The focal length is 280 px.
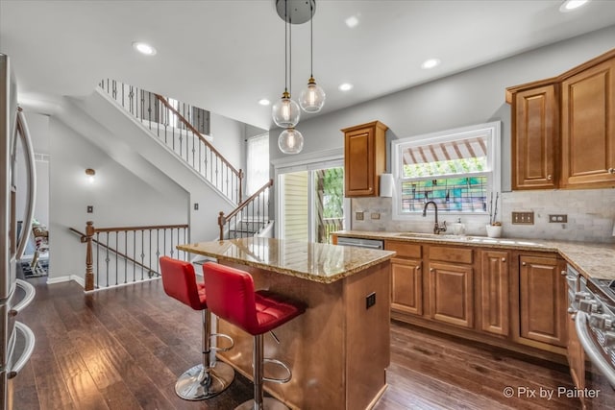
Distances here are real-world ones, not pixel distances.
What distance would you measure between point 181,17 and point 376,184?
105 inches

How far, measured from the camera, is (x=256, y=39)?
8.43 feet

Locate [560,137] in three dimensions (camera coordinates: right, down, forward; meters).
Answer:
(2.21, -0.59, 2.41)

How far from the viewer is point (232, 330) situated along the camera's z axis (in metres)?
2.24

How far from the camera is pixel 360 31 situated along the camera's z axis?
8.03 ft

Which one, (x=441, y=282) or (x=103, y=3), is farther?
(x=441, y=282)

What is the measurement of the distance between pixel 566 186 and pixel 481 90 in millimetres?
1339

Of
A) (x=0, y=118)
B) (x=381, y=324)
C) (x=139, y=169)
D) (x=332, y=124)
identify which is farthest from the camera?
(x=139, y=169)

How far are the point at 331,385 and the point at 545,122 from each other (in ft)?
9.27

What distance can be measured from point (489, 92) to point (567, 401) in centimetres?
280

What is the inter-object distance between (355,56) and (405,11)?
699mm

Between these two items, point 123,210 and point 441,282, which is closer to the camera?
point 441,282

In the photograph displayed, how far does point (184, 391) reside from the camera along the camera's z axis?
193 cm

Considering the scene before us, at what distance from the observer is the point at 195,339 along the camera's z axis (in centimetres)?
270

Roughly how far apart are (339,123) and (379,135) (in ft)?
2.76

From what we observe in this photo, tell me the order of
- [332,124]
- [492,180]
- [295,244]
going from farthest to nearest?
[332,124], [492,180], [295,244]

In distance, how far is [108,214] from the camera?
5211 millimetres

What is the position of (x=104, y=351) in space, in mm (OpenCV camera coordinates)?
(-1801, 1303, 2447)

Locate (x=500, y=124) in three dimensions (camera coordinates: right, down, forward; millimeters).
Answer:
(2044, -856, 2930)

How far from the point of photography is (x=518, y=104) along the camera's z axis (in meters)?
2.62

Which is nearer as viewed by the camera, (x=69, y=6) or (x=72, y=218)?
(x=69, y=6)

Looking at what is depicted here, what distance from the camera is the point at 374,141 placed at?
357 centimetres

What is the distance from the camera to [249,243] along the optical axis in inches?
95.7
